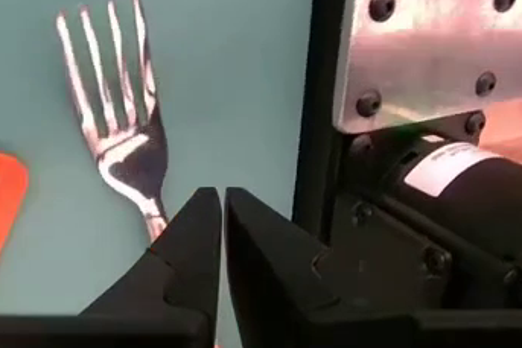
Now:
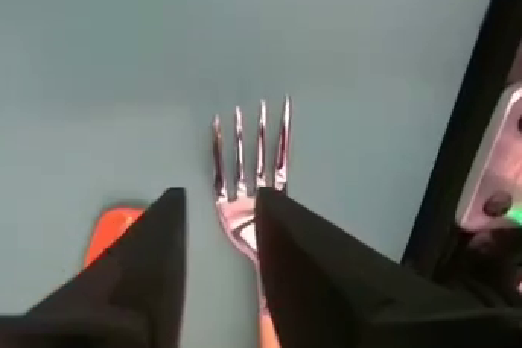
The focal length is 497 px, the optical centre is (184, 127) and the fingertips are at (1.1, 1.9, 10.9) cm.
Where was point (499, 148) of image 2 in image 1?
[358, 41]
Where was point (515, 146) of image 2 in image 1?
[371, 39]
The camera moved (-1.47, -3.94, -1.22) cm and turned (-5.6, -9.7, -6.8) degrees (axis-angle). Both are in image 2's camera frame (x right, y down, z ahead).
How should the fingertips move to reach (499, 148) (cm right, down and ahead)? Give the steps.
Same point in image 1: (358, 41)
Lens distortion: small
With the camera's turn undone = (358, 41) rotated by (5.6, 9.7, 6.8) degrees = (478, 10)
Disparity in y = 10 − 148 = -138 px
Pixels from centre = 10 − 127 = -117 px
Depth = (focal length × move down − pixels from centre × move ahead) ÷ disparity = (497 × (-3.94) − (-117) × (-1.22)) ÷ (-138) = (-1958.18 − 142.74) ÷ (-138) = -2100.92 ÷ (-138) = 15.2 cm
Right of the camera ≈ 9.8 cm
Down from the camera ≈ 0.6 cm
Offset = (right, down, depth) − fingertips = (9.8, 0.6, 15.2) − (1.1, 1.9, 10.9) = (8.7, -1.3, 4.3) cm
Between the fingers? no
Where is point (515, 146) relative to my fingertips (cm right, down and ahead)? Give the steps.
Same point in image 1: (371, 39)
Lens distortion: small
With the camera's turn undone = (371, 39) rotated by (5.6, 9.7, 6.8) degrees = (494, 9)
Disparity in y = 9 − 146 = -137 px
Pixels from centre = 9 − 127 = -118 px
Depth = (focal length × move down − pixels from centre × move ahead) ÷ disparity = (497 × (-3.94) − (-118) × (-1.22)) ÷ (-137) = (-1958.18 − 143.96) ÷ (-137) = -2102.14 ÷ (-137) = 15.3 cm
Right of the camera = (x − centre x) × depth ÷ focal length = (515 − 184) × 15.3 ÷ 497 = 10.2 cm
Down from the camera = (y − centre y) × depth ÷ focal length = (146 − 127) × 15.3 ÷ 497 = 0.6 cm
Offset = (right, down, depth) − fingertips = (10.2, 0.6, 15.3) − (1.1, 1.9, 10.9) = (9.1, -1.3, 4.4) cm
Between the fingers? no
